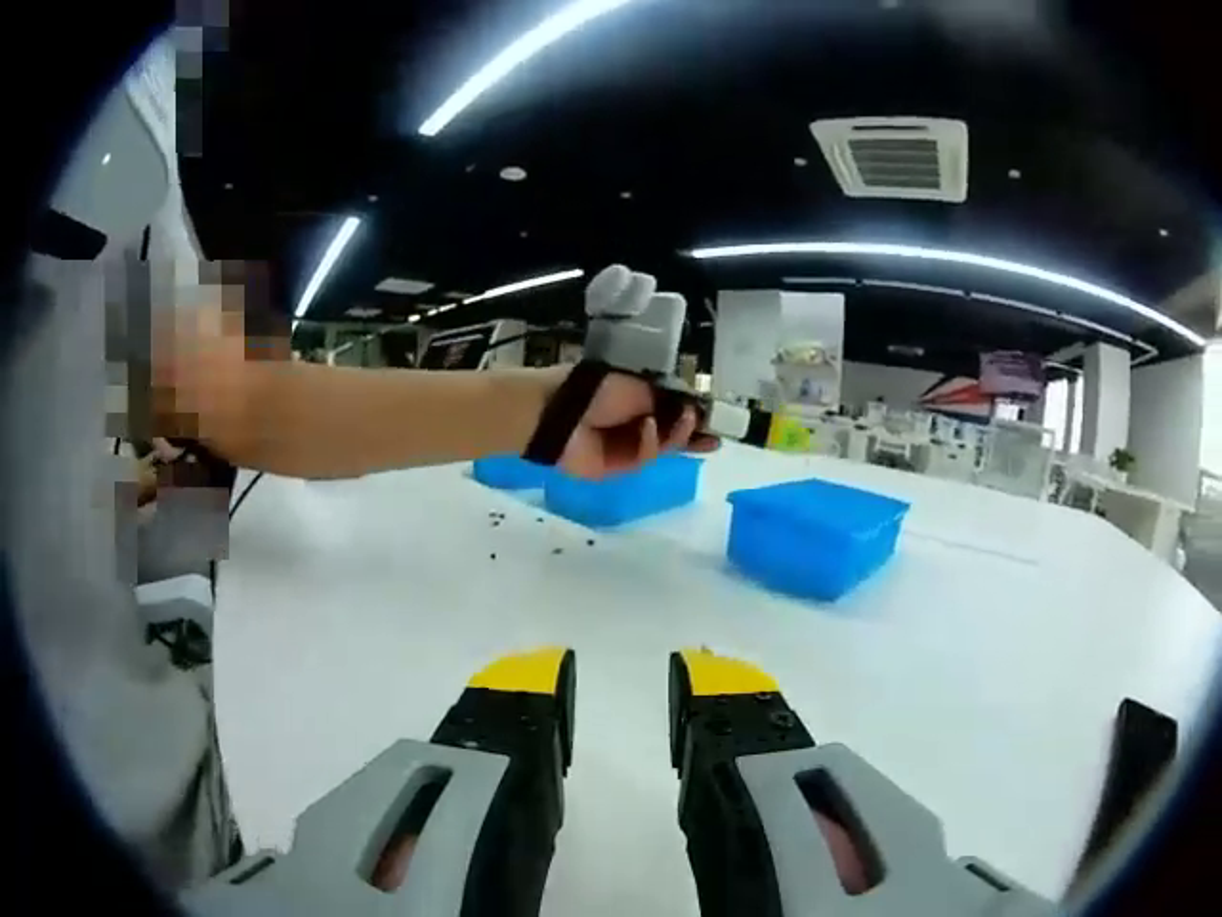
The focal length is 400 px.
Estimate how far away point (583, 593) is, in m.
0.26
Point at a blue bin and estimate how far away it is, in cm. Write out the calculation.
Location: (663, 486)
Edges: (547, 504), (698, 481)
Apparent size = sqrt((698 - 547)^2 + (504 - 481)^2) = 153 px
Real size ≈ 18.1 cm
Distance = focal length * real size / apparent size = 400 * 18.1 / 153 = 47.3 cm
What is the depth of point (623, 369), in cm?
26.5
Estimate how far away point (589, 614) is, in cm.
23.5
